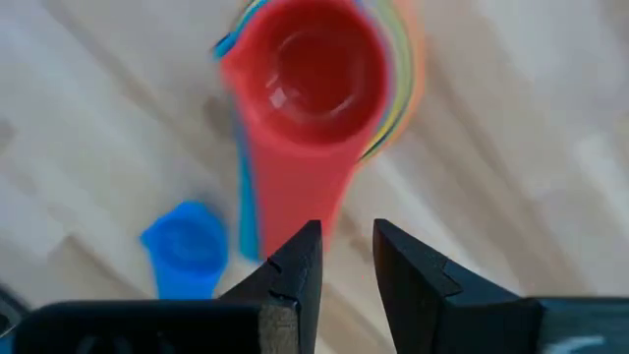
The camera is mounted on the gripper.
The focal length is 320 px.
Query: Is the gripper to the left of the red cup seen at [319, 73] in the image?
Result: No.
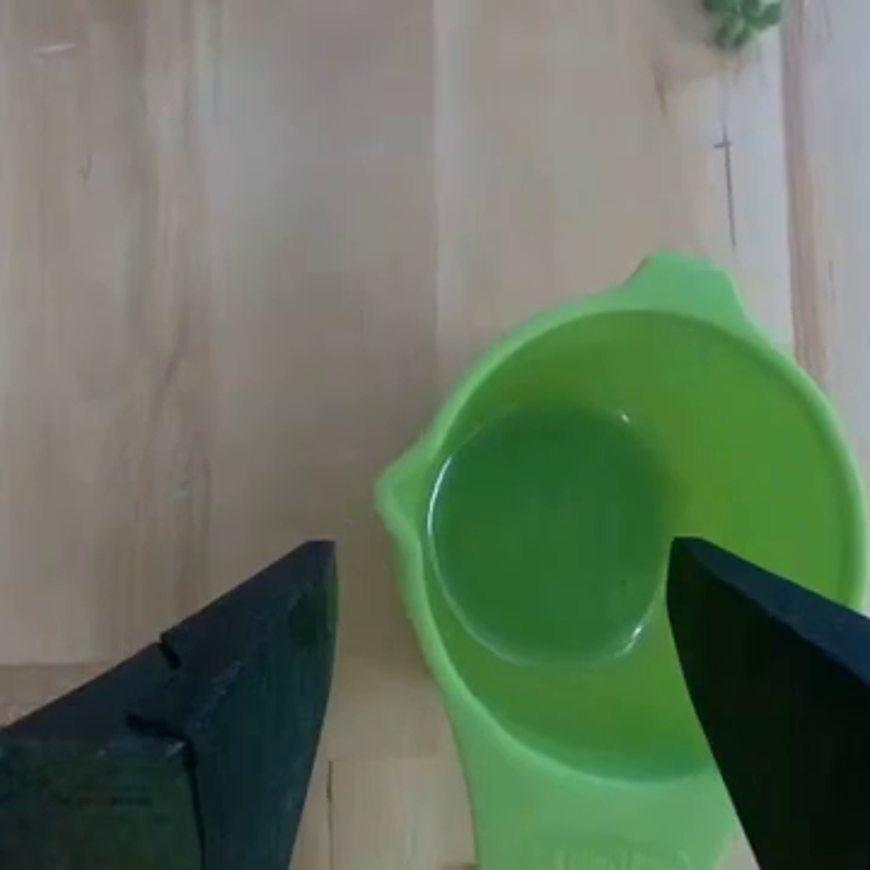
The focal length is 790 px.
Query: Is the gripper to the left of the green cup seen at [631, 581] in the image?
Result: Yes.
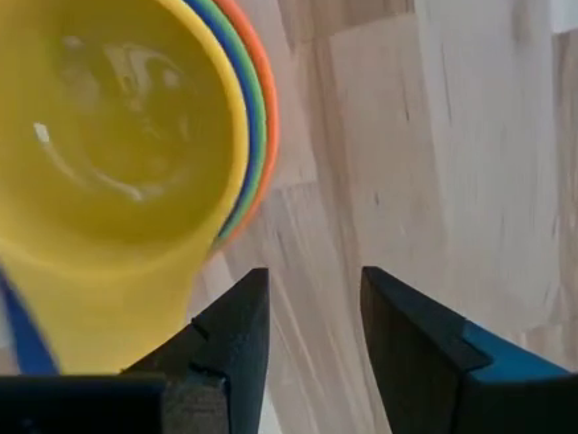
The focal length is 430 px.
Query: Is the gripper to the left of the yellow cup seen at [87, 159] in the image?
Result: No.
